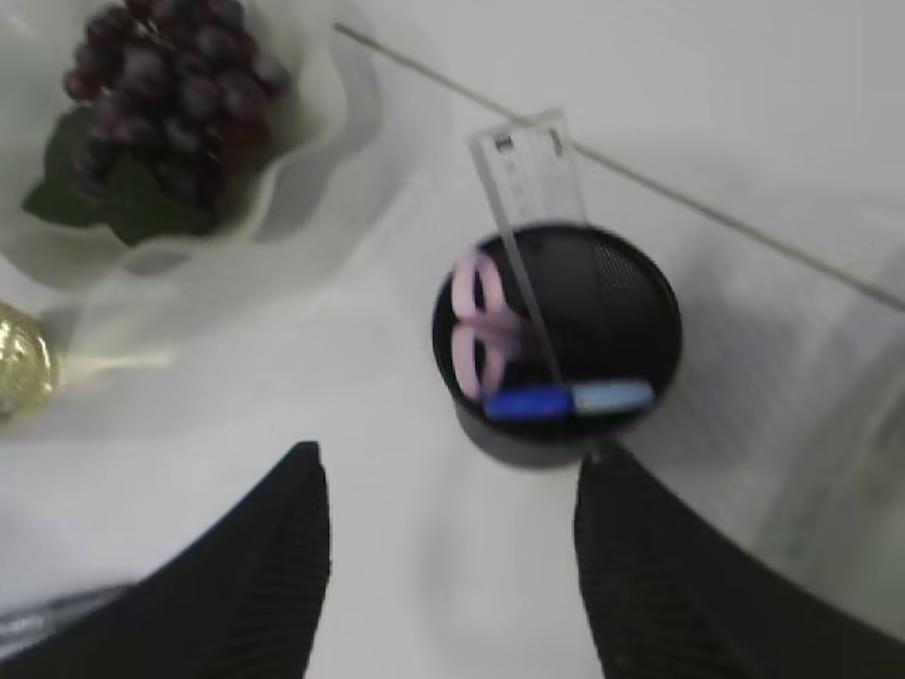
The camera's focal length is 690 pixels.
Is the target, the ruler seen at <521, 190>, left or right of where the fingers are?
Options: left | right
right
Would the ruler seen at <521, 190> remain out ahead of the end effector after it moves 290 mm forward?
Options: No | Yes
No
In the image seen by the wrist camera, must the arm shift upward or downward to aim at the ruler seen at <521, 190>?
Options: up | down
up
